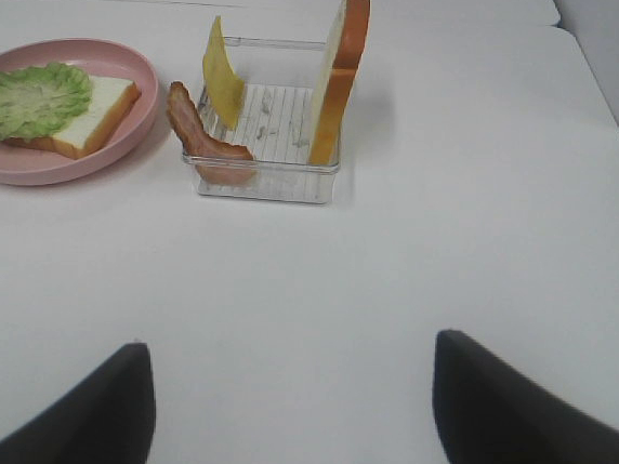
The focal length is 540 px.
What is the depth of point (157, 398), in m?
0.36
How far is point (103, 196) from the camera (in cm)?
47.8
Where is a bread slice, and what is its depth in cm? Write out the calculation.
Location: (87, 133)
Endpoints: (46, 149), (133, 82)
Size in the image = √((133 - 46)² + (149 - 82)²) = 110 px
Physical size ≈ 11.0 cm
Distance = focal length · physical size / size in the image = 540 · 11.0 / 110 = 54.0 cm
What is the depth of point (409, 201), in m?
0.47
